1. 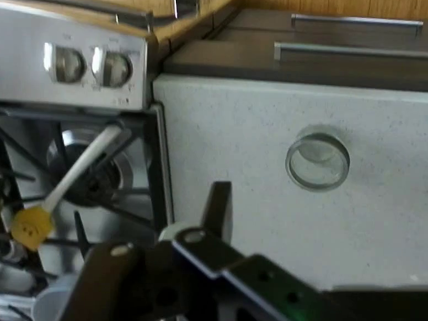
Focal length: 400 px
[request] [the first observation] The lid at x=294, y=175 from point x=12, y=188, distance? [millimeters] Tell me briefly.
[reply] About 475 millimeters, straight-line.
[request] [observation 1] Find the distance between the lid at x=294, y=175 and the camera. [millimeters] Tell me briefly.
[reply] Roughly 616 millimeters from the viewpoint.
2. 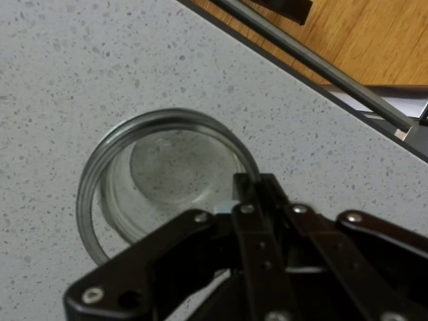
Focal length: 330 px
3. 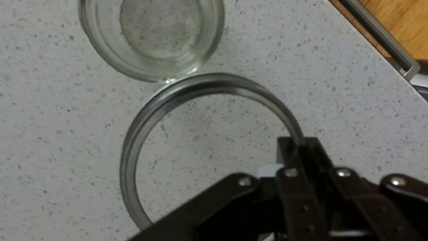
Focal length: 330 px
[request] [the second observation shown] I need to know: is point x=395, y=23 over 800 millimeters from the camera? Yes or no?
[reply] yes
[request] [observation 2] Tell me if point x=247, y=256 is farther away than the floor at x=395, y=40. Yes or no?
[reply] no
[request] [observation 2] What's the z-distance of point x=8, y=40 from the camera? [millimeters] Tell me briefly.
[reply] Point x=8, y=40 sits about 194 millimeters away.
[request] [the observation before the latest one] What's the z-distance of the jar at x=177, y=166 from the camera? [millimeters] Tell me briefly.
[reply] 237 millimeters from the camera.
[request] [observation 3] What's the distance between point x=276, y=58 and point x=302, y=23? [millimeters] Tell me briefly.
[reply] I'd say 35 millimeters.
